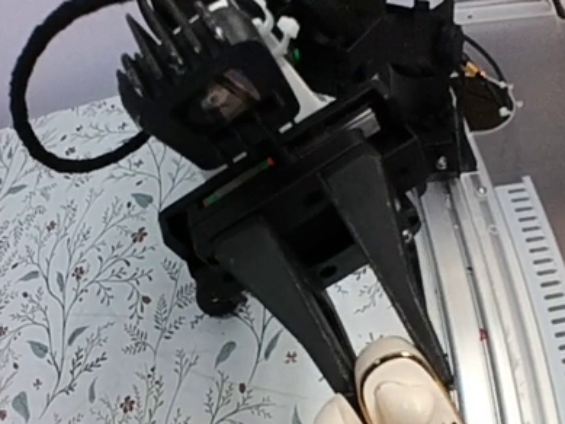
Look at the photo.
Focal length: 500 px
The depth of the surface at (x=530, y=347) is 34cm.
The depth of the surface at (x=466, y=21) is 60cm.
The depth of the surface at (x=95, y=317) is 44cm.
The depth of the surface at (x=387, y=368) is 13cm.
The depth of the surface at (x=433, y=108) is 48cm.
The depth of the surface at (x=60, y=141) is 63cm.
